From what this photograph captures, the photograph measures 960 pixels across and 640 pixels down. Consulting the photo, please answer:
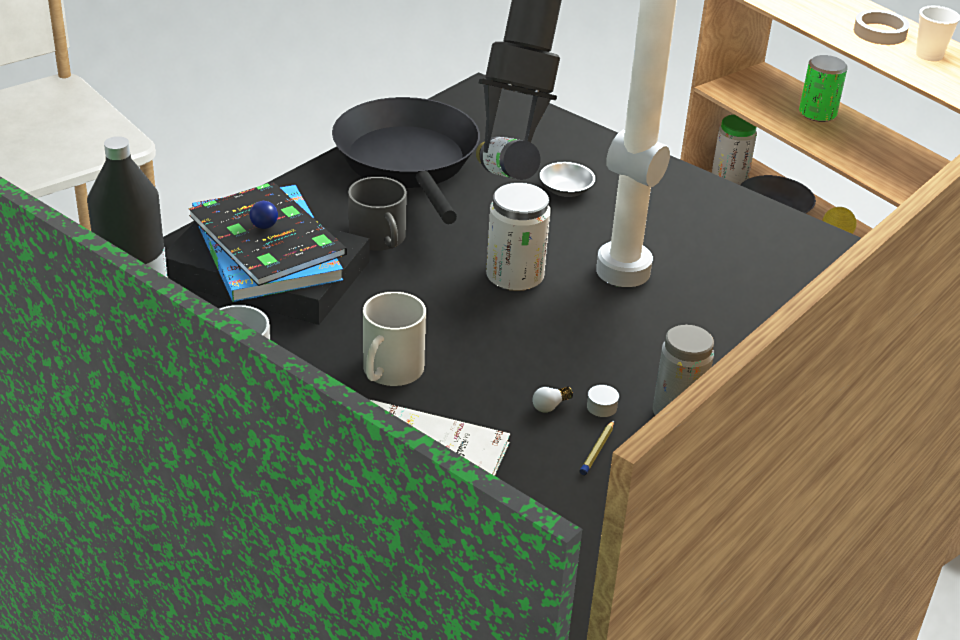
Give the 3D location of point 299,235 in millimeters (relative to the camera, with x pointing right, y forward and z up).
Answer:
(-255, 2037, 119)

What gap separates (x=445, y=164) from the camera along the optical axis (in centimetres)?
234.6

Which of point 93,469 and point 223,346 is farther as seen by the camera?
point 93,469

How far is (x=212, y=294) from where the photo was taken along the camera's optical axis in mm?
2040

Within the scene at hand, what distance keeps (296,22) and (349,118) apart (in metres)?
2.273

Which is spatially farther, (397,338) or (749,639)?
(397,338)

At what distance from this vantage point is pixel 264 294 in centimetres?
197.5

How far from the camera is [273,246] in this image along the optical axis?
6.603ft

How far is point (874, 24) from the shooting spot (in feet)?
8.685

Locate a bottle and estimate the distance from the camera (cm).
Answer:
(509,158), 164.5 cm

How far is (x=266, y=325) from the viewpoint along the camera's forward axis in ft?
6.136

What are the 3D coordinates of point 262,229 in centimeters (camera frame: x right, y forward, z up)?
(-30.8, 204.5, 12.8)

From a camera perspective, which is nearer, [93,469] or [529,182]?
[93,469]

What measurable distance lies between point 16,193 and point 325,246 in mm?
623

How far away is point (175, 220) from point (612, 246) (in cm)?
181.6

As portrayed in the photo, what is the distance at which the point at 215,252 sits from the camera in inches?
79.36

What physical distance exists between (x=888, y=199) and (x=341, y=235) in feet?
3.483

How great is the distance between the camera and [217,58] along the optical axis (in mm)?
4331
